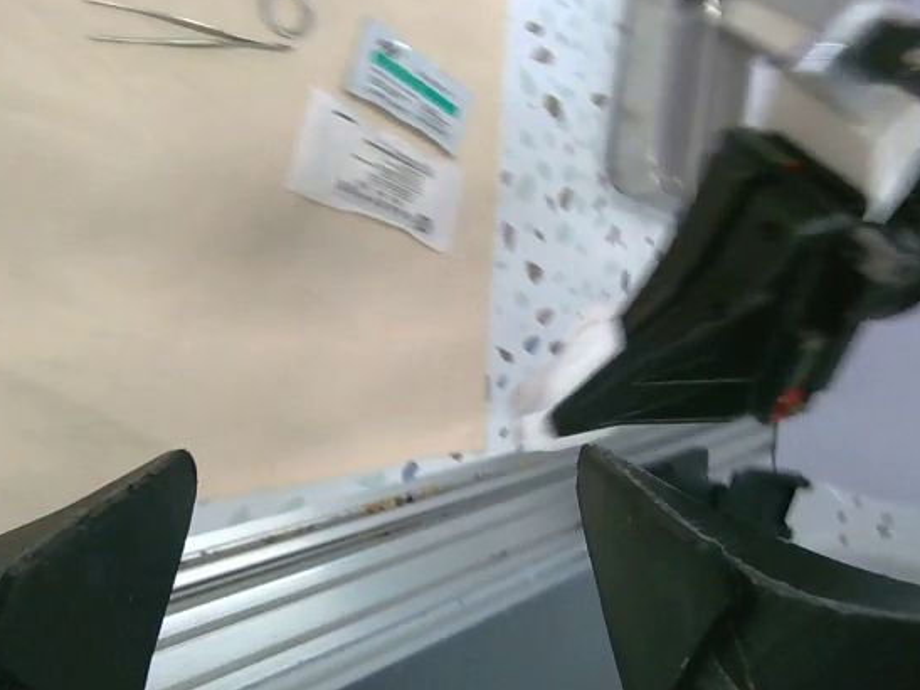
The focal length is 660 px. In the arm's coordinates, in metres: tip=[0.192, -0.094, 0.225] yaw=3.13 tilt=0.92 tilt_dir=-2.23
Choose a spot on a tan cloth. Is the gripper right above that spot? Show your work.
Tan cloth: at (106, 291)
Spot straight below the gripper: (121, 342)
Gap right in the picture ~ -0.005 m
Gap up in the picture ~ 0.024 m
Picture right, in the arm's axes = (cos(yaw), sin(yaw)) = (cos(3.13), sin(3.13)) = (-1.000, 0.012)
Picture up, in the arm's axes = (-sin(yaw), cos(yaw)) = (-0.012, -1.000)
Move = gap right * picture right + gap up * picture up = -0.005 * (-1.000, 0.012) + 0.024 * (-0.012, -1.000) = (0.005, -0.024) m
Target = tip + move = (0.192, -0.094) + (0.005, -0.024) = (0.197, -0.118) m
Length of the move = sqrt(0.005**2 + (-0.024)**2) = 0.025 m
Lined up (within 0.02 m)? 0.025 >= 0.02, so no
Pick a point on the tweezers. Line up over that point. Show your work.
Tweezers: at (219, 39)
Spot straight below the gripper: (121, 342)
Gap right in the picture ~ 0.056 m
Gap up in the picture ~ 0.149 m
Picture right, in the arm's axes = (cos(yaw), sin(yaw)) = (cos(3.13), sin(3.13)) = (-1.000, 0.012)
Picture up, in the arm's axes = (-sin(yaw), cos(yaw)) = (-0.012, -1.000)
Move = gap right * picture right + gap up * picture up = 0.056 * (-1.000, 0.012) + 0.149 * (-0.012, -1.000) = (-0.058, -0.148) m
Target = tip + move = (0.192, -0.094) + (-0.058, -0.148) = (0.134, -0.242) m
Length of the move = sqrt((-0.058)**2 + (-0.148)**2) = 0.159 m
Lined up before the move (within 0.02 m)? 0.159 >= 0.02, so no
